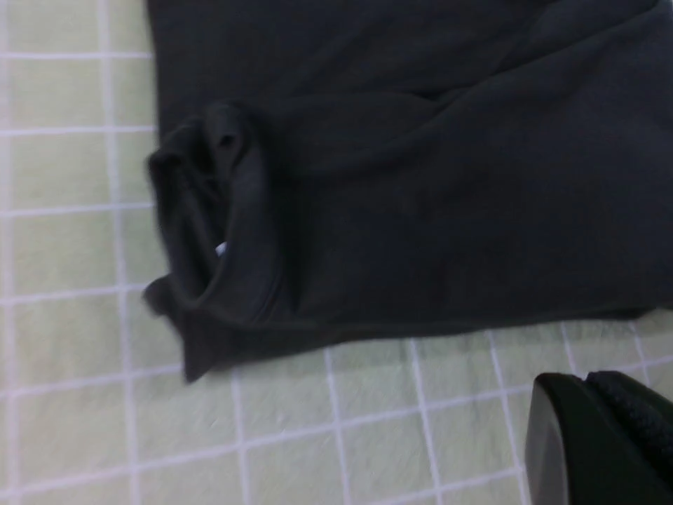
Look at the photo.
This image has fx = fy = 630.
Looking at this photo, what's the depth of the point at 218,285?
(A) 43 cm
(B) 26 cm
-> B
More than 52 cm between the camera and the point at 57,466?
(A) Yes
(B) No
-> B
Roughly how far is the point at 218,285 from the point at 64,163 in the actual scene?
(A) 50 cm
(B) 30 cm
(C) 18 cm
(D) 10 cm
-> D
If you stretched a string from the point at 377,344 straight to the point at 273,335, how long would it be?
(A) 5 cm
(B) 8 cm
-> B
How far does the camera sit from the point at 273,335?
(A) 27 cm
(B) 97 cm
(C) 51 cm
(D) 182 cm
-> A
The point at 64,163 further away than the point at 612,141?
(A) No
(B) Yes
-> A
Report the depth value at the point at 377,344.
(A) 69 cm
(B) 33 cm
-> B
